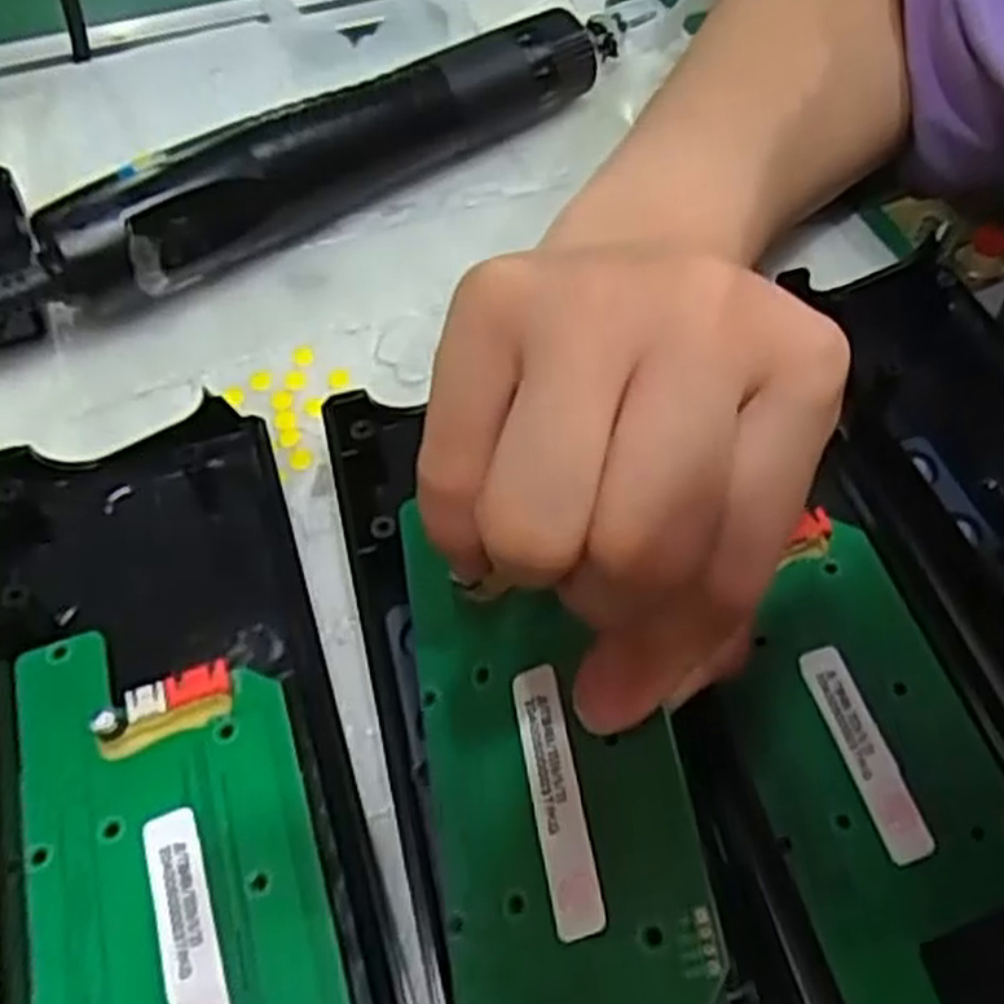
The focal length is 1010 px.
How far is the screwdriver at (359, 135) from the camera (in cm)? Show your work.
Edge pixels: (49, 275), (616, 30)
Physical size across the view ≈ 20.8 cm
Size in the image = sqrt((616 - 49)^2 + (275 - 30)^2) = 618 px
Depth = focal length * physical size / size in the image = 1010 * 20.8 / 618 = 34.0 cm
